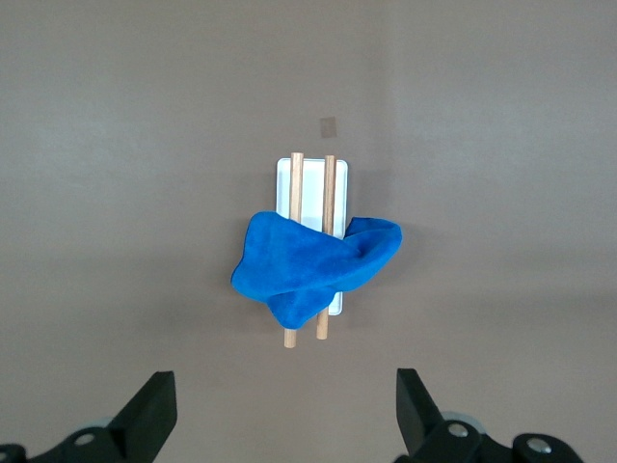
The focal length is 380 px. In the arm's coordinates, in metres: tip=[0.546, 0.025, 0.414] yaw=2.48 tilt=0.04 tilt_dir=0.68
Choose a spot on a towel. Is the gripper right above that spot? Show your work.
Towel: at (292, 269)
Going straight down, the gripper lands at: (305, 259)
Gap right in the image ≈ -0.014 m
Gap up in the image ≈ -0.011 m
Image right, in the arm's axes = (cos(yaw), sin(yaw)) = (cos(2.48), sin(2.48)) = (-0.789, 0.614)
Image up, in the arm's axes = (-sin(yaw), cos(yaw)) = (-0.614, -0.789)
Move = gap right · image right + gap up · image up = -0.014 · (-0.789, 0.614) + (-0.011) · (-0.614, -0.789) = (0.018, 0.000) m
Target = tip + move = (0.546, 0.025) + (0.018, 0.000) = (0.564, 0.025) m
Distance to move = √(0.018² + 0.000²) = 0.018 m
Lined up (within 0.02 m)? 0.018 < 0.02, so yes
